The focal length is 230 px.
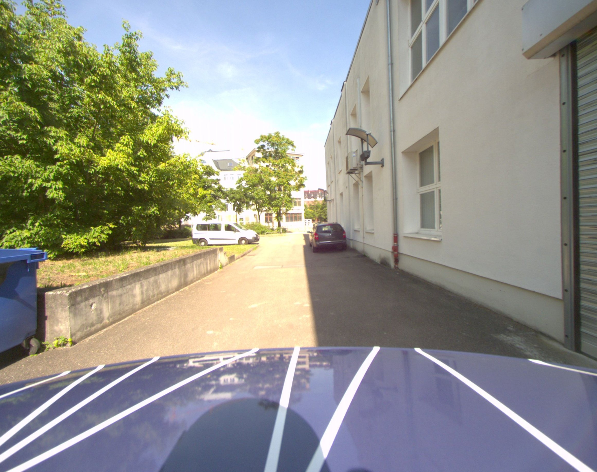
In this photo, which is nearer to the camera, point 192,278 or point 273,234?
point 192,278

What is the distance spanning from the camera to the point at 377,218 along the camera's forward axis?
822 centimetres

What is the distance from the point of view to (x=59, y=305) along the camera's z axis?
2981 mm

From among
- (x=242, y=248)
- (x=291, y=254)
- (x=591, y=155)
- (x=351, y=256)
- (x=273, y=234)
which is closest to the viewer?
(x=591, y=155)

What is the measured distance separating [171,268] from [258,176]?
35777 millimetres

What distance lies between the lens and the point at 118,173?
20.3 feet

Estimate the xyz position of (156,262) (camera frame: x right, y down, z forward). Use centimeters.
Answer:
(-366, 68, 605)

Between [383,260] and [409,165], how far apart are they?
10.1ft

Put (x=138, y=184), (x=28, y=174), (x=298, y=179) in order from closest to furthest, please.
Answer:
1. (x=28, y=174)
2. (x=138, y=184)
3. (x=298, y=179)

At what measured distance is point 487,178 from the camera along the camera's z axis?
348 centimetres

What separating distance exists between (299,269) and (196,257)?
350cm

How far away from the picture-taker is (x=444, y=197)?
14.8ft

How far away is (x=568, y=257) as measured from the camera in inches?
97.9

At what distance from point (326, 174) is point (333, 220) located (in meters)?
5.41

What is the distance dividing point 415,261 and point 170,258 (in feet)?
21.5

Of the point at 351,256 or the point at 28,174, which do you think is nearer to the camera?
the point at 28,174

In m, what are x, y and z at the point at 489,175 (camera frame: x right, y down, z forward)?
(2.80, -0.88, 3.42)

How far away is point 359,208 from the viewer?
34.4 ft

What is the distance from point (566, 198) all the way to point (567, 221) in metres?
0.24

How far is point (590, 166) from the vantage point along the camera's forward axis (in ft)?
7.39

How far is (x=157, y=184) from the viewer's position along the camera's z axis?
7.35 meters

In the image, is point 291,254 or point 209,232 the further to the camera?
point 209,232

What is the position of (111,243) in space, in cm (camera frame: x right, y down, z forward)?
(-643, 26, 806)
